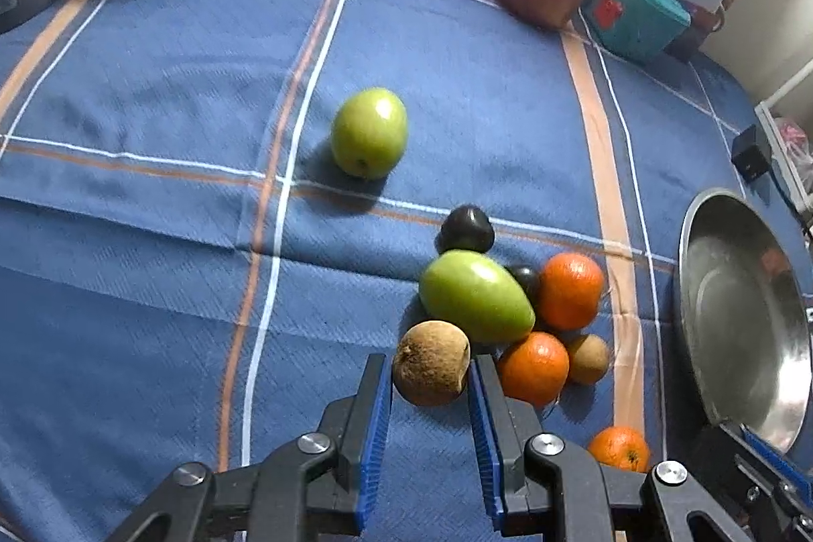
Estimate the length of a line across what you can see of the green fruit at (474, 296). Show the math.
True size ~ 5.4 cm
Edges: (427, 267), (530, 330)
Size in the image = sqrt((530 - 427)**2 + (330 - 267)**2) = 121 px
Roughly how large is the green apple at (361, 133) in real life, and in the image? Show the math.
True size ~ 3.7 cm
Edges: (331, 133), (407, 133)
Size in the image = 407 - 331 = 76 px
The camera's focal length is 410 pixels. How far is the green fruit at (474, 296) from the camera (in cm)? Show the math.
Distance from the camera = focal length * true size / size in the image = 410 * 5.4 / 121 = 18.3 cm
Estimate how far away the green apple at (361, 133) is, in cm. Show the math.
Distance from the camera = focal length * true size / size in the image = 410 * 3.7 / 76 = 20.0 cm
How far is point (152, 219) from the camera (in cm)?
16.9
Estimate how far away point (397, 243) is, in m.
0.204
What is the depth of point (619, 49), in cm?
35.3
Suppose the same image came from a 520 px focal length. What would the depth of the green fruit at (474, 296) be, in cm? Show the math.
Distance from the camera = focal length * true size / size in the image = 520 * 5.4 / 121 = 23.2 cm
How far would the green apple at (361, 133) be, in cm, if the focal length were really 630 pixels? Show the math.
Distance from the camera = focal length * true size / size in the image = 630 * 3.7 / 76 = 30.7 cm
